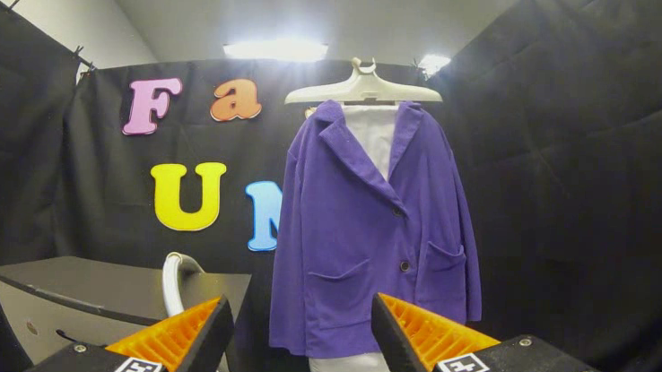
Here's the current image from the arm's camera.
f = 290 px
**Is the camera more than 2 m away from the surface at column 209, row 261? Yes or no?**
no

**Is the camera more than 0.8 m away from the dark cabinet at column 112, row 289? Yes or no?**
no

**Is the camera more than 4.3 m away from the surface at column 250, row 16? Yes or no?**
no

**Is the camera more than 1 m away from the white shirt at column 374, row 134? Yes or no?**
no

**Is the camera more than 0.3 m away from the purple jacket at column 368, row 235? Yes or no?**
yes

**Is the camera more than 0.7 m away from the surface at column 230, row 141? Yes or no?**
yes

